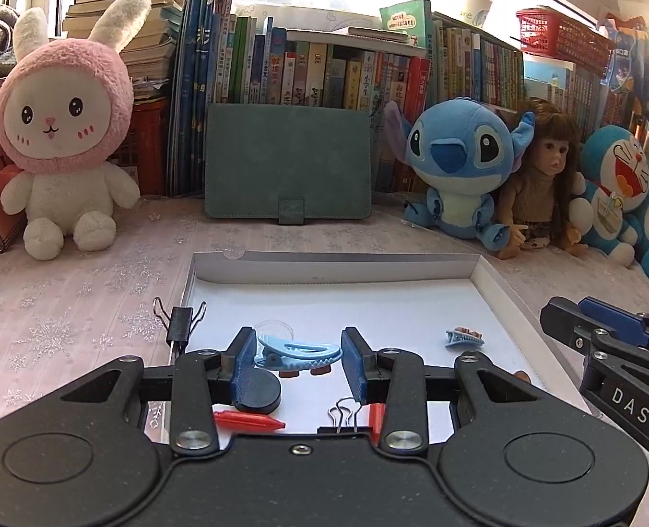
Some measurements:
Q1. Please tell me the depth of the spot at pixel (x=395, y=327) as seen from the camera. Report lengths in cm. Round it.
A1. About 31 cm.

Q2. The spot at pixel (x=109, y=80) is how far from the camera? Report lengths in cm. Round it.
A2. About 27 cm.

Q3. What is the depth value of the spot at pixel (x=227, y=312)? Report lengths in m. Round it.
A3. About 0.29 m.

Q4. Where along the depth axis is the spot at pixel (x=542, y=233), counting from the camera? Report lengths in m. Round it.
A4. About 0.50 m.

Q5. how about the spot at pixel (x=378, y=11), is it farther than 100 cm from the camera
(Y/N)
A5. N.

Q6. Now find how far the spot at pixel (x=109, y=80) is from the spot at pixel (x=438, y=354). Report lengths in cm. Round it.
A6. About 40 cm.

